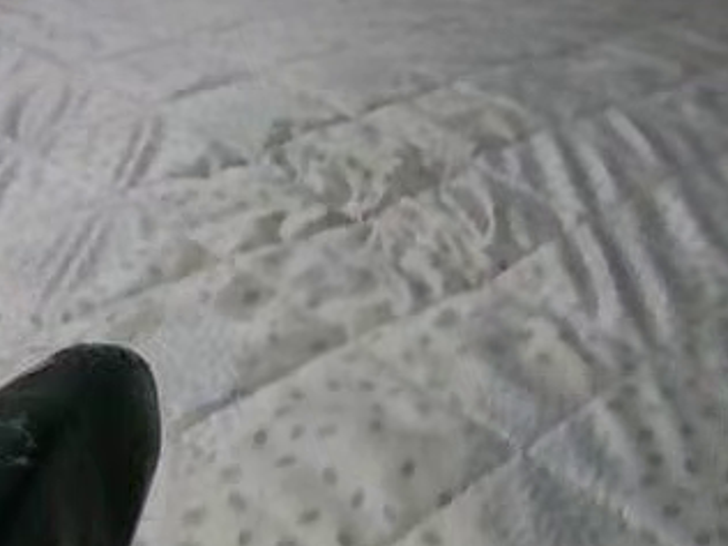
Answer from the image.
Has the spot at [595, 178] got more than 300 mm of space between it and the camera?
Yes.
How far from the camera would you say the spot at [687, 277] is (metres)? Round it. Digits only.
0.50
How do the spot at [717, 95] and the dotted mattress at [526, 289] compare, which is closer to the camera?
dotted mattress at [526, 289]
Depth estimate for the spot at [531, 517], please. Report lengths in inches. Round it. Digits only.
14
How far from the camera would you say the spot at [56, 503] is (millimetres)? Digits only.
73
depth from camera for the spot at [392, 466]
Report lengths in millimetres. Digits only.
367
